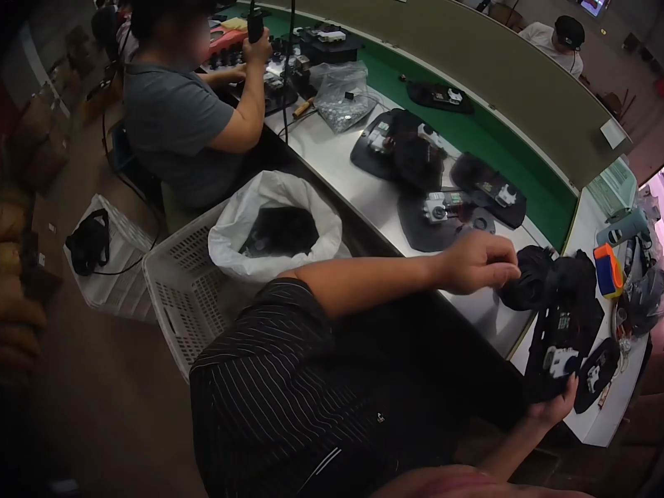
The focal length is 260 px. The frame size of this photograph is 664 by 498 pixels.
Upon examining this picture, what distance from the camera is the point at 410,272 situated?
1.013ft

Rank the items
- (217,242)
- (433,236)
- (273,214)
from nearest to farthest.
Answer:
(433,236) → (217,242) → (273,214)

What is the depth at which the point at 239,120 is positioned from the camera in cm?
52.6

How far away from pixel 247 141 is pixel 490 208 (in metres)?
0.608

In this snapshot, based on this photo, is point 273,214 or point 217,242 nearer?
point 217,242

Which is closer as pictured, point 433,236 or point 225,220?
point 433,236

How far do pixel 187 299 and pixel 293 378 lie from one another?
2.646 ft

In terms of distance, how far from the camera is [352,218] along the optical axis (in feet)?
2.203

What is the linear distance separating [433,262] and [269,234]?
18.74 inches

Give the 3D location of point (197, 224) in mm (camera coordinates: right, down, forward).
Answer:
(-396, -67, 674)

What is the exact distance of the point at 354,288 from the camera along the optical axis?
1.110 ft

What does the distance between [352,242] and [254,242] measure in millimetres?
261

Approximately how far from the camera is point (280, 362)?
7.78 inches

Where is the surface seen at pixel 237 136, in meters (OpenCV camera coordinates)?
(-0.233, -0.268, 0.545)

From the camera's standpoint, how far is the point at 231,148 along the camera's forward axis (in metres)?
0.564

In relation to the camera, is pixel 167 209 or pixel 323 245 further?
pixel 167 209

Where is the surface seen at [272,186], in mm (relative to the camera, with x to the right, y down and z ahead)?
(-152, -157, 623)

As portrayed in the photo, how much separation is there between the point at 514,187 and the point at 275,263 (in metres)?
0.603

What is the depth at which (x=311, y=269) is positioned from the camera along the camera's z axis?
363mm

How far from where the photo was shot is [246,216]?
0.586 meters

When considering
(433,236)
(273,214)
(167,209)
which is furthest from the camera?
(167,209)

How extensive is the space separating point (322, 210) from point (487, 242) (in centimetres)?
41.5

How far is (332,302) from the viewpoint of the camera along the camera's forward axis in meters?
0.343
